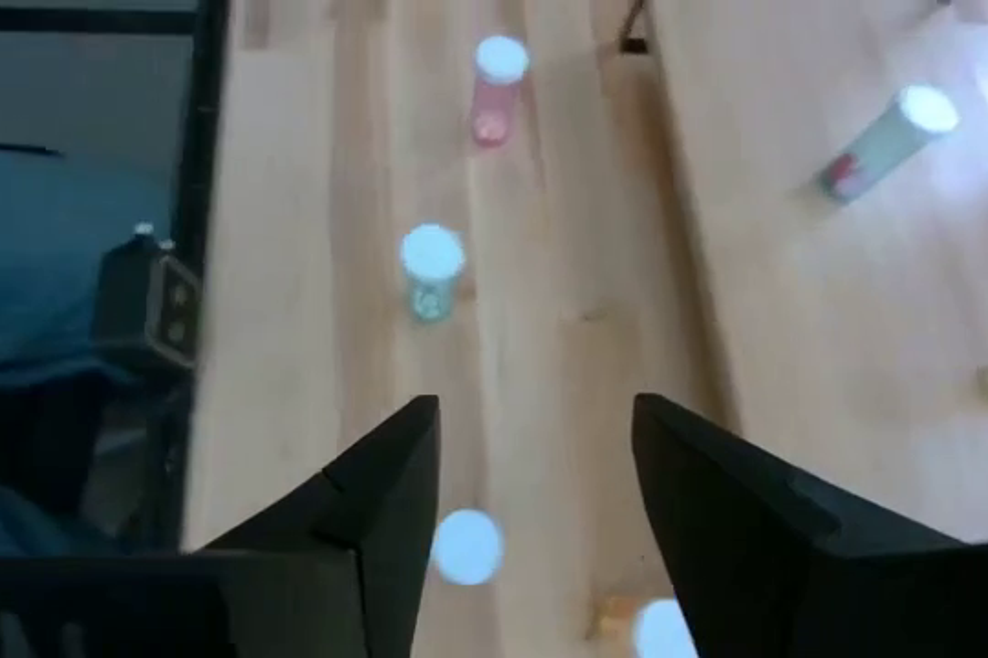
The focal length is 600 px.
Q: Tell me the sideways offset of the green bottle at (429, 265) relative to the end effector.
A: 1.5 inches left
